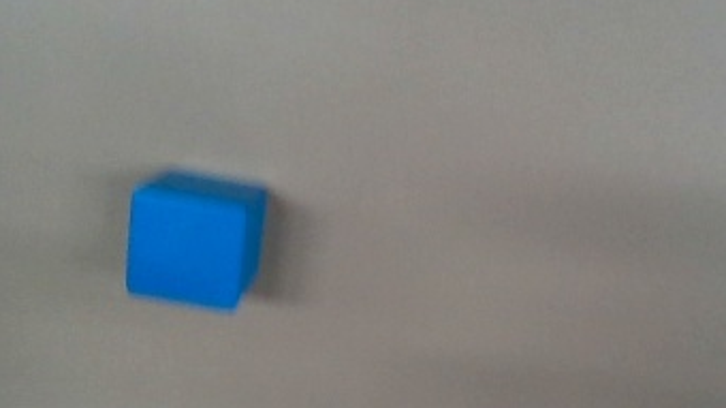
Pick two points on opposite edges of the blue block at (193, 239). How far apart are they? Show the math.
Actual span ≈ 6.1 cm
Edges: (184, 303), (204, 176)
Apparent span = √((204 - 184)² + (303 - 176)²) = 129 px
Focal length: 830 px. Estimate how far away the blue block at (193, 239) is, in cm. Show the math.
Depth = focal length × actual span / apparent span = 830 × 6.1 / 129 = 39.2 cm
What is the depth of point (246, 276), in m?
0.386
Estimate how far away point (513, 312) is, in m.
0.430
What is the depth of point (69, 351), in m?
0.430
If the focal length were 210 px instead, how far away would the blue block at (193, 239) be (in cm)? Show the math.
Depth = focal length × actual span / apparent span = 210 × 6.1 / 129 = 9.9 cm
